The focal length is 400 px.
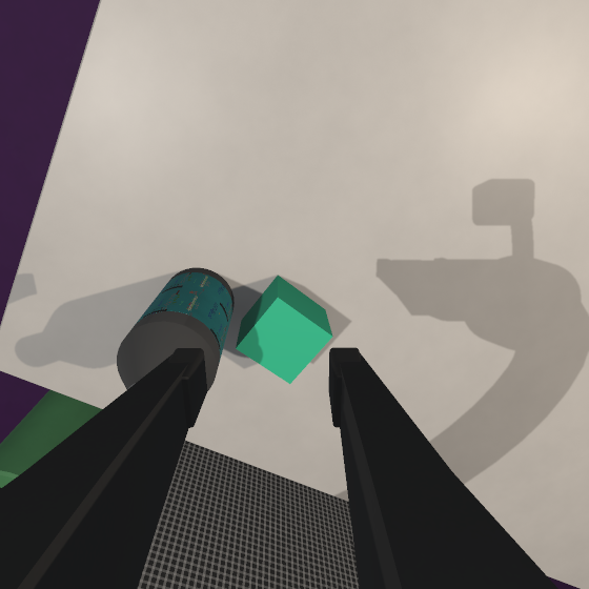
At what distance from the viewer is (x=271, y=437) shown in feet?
1.52

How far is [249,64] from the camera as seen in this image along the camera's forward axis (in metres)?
0.33

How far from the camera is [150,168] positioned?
0.36 metres

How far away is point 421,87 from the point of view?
34.2 cm

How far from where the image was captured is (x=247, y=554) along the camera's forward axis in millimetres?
737

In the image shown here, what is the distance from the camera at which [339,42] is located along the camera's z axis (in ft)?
1.07

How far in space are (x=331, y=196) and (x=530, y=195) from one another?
186 mm

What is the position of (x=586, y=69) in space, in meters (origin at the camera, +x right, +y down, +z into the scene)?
(0.247, -0.190, 0.342)

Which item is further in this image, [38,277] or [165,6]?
[38,277]

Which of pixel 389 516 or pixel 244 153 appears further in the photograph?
pixel 244 153

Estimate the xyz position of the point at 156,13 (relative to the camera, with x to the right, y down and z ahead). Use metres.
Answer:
(-0.108, -0.220, 0.316)

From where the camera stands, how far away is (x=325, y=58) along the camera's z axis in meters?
0.33

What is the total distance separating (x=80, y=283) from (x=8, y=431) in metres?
1.10

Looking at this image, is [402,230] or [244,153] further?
[402,230]

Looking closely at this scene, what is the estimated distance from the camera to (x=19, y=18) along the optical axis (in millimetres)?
830

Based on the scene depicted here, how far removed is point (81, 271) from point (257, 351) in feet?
0.62

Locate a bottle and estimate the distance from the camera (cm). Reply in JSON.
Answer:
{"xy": [179, 324], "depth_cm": 27.5}

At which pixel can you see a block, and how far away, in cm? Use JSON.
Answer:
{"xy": [284, 330], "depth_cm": 35.0}

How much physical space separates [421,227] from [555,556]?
51.4cm
